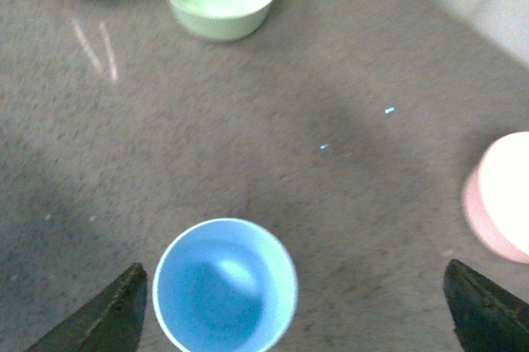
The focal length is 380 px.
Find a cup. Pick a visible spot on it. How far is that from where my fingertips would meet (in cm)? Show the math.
Where the fingertips would meet: at (292, 272), depth: about 10.0 cm
Cup: at (225, 289), depth: about 29.0 cm
Ahead = object depth - fingertip depth = 29.0 - 10.0 = 19.0 cm
Right of the fingertips: about -3.6 cm
Down from the fingertips: about 5.6 cm
Total distance = sqrt(ahead^2 + right^2 + down^2) = sqrt(19.0^2 + (-3.6)^2 + 5.6^2) = 20.1 cm
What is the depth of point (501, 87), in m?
0.42
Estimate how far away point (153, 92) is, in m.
0.36
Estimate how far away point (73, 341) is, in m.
0.07
